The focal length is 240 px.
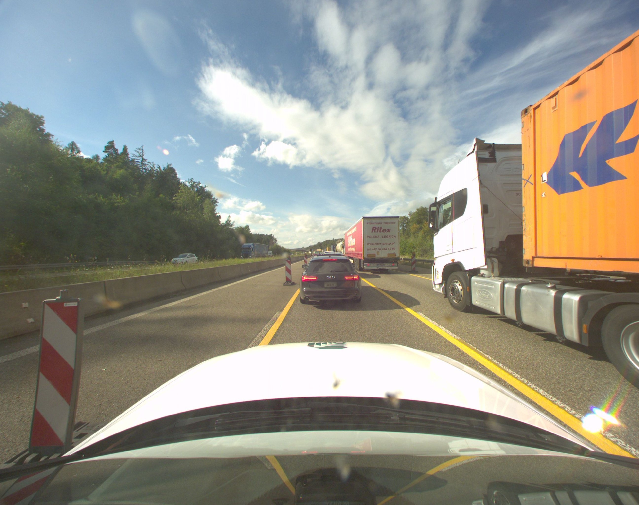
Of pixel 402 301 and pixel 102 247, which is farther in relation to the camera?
pixel 102 247

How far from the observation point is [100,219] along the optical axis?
32.4 m

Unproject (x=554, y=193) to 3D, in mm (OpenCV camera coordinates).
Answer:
(3363, -825, 3488)

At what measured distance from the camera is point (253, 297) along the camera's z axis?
838cm

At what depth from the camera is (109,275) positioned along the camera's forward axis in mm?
7608

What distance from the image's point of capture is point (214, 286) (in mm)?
11449

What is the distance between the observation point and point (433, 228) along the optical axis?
6924 mm

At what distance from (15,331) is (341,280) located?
673 cm

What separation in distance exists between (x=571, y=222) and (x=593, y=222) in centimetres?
27

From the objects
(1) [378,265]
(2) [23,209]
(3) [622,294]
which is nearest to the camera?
(3) [622,294]

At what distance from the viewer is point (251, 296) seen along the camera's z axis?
8536 millimetres

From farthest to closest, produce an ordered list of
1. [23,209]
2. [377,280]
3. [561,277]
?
[23,209], [377,280], [561,277]

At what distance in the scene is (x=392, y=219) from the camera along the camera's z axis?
1636cm

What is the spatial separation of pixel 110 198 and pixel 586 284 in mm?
49073

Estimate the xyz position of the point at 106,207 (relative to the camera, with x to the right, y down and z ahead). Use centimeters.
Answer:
(-2989, -587, 3287)

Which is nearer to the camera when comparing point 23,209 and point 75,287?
point 75,287

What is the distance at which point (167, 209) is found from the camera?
46.9m

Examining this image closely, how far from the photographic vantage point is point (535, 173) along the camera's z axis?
149 inches

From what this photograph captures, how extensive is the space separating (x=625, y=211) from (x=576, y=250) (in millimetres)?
670

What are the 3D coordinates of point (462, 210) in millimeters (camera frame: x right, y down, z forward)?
(3308, -958, 5709)

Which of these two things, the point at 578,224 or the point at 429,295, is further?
the point at 429,295

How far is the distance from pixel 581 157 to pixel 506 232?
7.88 ft

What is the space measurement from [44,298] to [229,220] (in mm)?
77205
